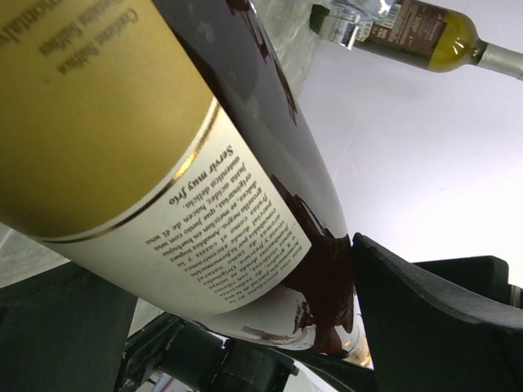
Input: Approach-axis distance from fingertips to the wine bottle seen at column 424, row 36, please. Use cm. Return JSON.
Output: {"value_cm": 35.2}
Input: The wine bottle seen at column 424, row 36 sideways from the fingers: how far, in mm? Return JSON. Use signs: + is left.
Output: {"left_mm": -202}
